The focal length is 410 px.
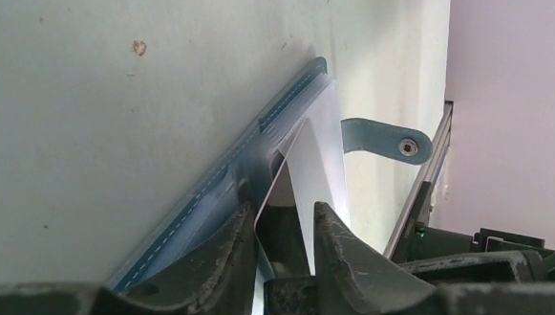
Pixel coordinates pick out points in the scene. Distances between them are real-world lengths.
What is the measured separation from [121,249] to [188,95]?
4.6cm

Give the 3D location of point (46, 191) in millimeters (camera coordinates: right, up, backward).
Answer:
(-48, -7, -86)

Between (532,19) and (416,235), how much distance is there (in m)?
0.36

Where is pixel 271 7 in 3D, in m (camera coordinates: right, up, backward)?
(-0.002, 0.056, -0.153)

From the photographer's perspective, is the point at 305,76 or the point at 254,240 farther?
the point at 305,76

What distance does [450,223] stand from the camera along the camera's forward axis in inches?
30.40

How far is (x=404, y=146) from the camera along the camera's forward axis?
20.0 cm

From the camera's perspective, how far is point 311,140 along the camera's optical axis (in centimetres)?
16.9

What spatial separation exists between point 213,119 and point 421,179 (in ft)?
1.34

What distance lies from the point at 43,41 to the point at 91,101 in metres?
0.02

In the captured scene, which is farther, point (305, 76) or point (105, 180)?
point (305, 76)

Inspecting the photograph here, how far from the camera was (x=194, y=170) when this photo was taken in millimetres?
126

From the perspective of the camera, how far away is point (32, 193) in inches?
3.28

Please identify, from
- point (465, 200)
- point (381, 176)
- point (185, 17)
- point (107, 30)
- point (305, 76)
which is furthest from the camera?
point (465, 200)

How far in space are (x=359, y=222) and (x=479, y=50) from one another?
445 mm

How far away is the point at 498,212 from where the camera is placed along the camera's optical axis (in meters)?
0.72

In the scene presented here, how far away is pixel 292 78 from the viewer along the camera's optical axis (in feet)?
0.57

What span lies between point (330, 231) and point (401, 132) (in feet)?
0.34

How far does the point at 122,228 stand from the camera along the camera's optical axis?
0.10 meters

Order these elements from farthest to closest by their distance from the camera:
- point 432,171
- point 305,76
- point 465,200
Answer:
point 465,200 → point 432,171 → point 305,76

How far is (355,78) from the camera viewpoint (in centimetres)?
24.5

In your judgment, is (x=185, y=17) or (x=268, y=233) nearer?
(x=185, y=17)

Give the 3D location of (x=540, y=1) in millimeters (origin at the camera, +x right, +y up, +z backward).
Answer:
(353, 209, -539)
